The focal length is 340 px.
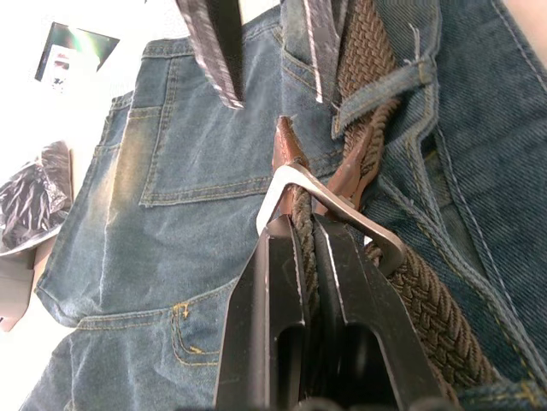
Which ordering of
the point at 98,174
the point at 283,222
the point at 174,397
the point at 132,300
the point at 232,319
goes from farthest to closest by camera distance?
the point at 98,174 → the point at 132,300 → the point at 174,397 → the point at 283,222 → the point at 232,319

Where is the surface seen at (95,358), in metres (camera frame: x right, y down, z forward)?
(-0.135, 0.117, 0.253)

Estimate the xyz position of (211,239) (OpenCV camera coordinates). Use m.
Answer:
(-0.040, 0.023, 0.221)

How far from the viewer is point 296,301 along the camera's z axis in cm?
6.1

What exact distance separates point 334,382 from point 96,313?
26.9 cm

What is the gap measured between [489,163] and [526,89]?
33 millimetres

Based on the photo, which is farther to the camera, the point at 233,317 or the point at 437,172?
the point at 437,172

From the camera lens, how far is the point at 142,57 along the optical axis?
0.336 meters

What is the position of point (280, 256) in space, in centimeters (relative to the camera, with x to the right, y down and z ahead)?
(0.2, 1.1, 6.9)

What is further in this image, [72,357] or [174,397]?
[72,357]

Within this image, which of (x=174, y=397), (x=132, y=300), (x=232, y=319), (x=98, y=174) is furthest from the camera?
(x=98, y=174)

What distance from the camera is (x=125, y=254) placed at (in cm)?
27.7

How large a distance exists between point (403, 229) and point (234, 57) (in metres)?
0.087

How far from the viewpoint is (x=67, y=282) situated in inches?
14.39

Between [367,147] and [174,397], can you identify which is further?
[174,397]

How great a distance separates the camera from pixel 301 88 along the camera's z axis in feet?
0.630

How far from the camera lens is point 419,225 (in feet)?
0.405

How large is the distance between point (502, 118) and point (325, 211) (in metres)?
0.088

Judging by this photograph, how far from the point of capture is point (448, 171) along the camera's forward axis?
13.0cm

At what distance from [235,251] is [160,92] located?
0.656 feet

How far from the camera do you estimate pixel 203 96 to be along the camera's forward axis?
291 millimetres

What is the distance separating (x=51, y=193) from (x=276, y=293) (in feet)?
1.624

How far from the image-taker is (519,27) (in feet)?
0.441
